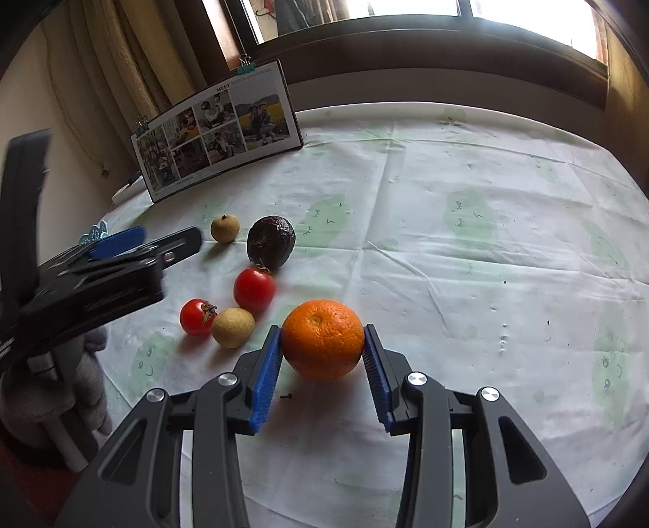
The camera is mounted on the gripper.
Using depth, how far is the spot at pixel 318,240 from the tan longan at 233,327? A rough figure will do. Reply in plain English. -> I'd say 9 cm.
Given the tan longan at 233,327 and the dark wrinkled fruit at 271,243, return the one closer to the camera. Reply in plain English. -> I'd say the tan longan.
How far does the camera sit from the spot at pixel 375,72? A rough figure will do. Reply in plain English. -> That's 49 cm.
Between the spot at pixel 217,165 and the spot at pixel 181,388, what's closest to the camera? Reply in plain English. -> Looks like the spot at pixel 181,388.
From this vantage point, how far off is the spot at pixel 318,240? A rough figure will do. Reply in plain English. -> Roughly 19 cm from the viewpoint.
